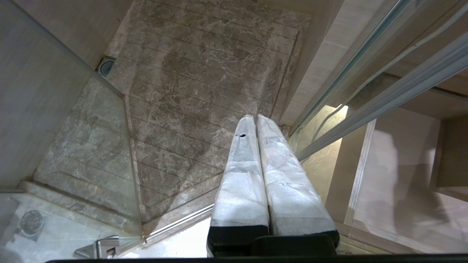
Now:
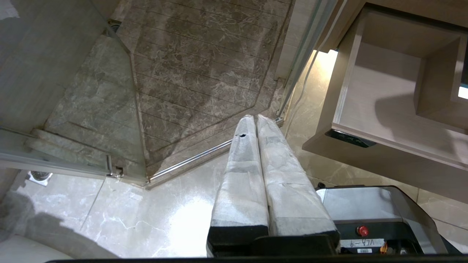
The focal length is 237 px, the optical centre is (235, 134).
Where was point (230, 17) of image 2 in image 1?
[232, 54]
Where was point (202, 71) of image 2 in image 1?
[202, 116]
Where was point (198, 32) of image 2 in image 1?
[197, 71]
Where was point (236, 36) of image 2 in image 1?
[237, 75]
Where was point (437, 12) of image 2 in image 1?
[462, 92]
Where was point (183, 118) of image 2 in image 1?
[181, 169]
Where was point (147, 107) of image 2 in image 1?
[143, 156]
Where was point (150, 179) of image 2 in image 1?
[146, 239]
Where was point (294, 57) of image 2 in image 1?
[301, 113]
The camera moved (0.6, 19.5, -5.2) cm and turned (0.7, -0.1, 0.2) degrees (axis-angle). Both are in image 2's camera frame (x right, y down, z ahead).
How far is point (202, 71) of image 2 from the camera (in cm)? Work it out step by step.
In image 1: (202, 116)
Lens distortion: small
Corrected for the turn = (202, 116) rotated by (-0.7, 0.1, -0.2) degrees = (202, 119)
Shift in y = 119 − 71 = 48 px
Pixels from centre = 119 − 134 = -15 px
Depth = (focal length × move down − pixels from centre × move ahead) / shift = (237 × 19.5 − (-15) × (-5.2)) / 48 = (4621.5 − 78) / 48 = 4543.5 / 48 = 94.7 cm
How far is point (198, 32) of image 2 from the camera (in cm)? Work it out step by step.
In image 1: (197, 71)
Lens distortion: small
Corrected for the turn = (197, 71) rotated by (-0.7, 0.1, -0.2) degrees = (197, 74)
Shift in y = 74 − 32 = 42 px
Pixels from centre = 74 − 134 = -60 px
Depth = (focal length × move down − pixels from centre × move ahead) / shift = (237 × 19.5 − (-60) × (-5.2)) / 42 = (4621.5 − 312) / 42 = 4309.5 / 42 = 102.6 cm
